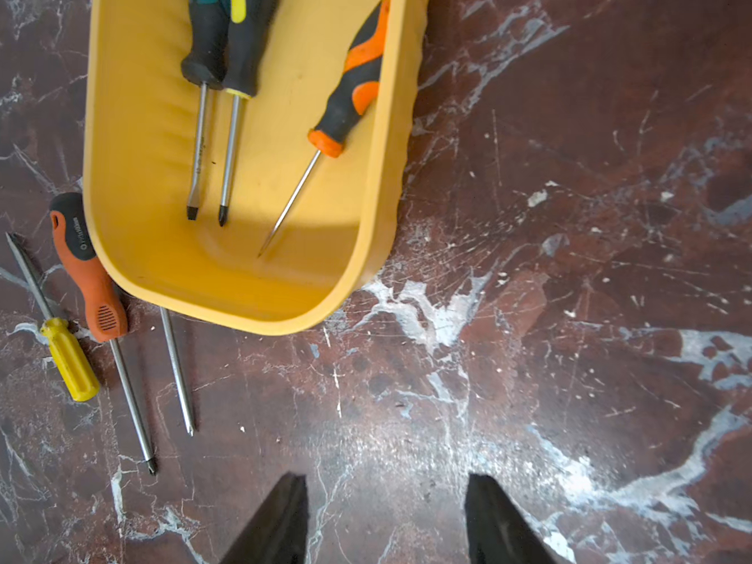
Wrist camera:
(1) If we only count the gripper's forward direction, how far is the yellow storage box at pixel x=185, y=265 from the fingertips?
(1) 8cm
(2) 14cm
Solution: 2
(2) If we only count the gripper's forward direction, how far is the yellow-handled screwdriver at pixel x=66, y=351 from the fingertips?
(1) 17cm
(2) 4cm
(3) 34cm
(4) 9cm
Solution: 1
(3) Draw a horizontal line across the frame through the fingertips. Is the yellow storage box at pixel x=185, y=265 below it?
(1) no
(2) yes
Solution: 1
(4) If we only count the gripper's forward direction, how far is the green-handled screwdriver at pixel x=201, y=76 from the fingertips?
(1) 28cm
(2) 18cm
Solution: 2
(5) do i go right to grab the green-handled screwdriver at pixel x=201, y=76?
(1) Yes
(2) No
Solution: 2
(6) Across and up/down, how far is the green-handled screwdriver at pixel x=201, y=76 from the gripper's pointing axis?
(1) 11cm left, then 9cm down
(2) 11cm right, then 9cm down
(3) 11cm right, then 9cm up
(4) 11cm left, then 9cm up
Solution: 4
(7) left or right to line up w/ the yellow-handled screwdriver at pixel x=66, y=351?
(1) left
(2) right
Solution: 1
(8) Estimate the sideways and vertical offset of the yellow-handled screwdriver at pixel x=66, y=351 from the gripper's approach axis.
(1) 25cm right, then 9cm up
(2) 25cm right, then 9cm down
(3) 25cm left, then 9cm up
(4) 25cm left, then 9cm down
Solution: 4
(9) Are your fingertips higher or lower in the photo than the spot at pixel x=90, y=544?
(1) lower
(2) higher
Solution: 2
